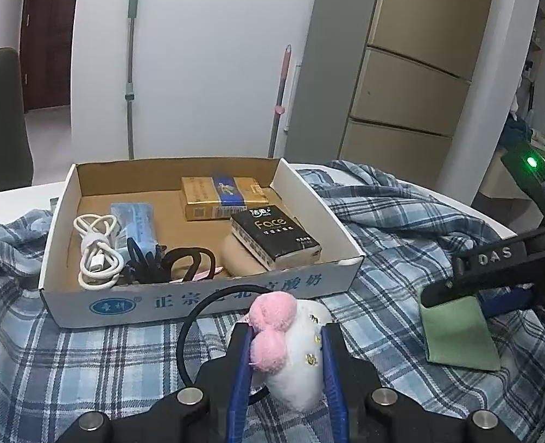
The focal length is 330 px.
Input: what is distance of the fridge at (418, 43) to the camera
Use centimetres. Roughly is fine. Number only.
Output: 92
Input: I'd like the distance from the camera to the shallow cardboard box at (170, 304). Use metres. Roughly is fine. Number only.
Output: 0.21
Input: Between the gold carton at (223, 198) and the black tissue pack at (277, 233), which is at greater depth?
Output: gold carton
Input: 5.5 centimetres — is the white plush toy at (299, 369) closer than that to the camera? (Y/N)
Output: N
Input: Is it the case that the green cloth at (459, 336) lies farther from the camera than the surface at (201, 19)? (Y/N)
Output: N
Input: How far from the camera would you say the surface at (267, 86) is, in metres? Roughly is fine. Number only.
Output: 1.36
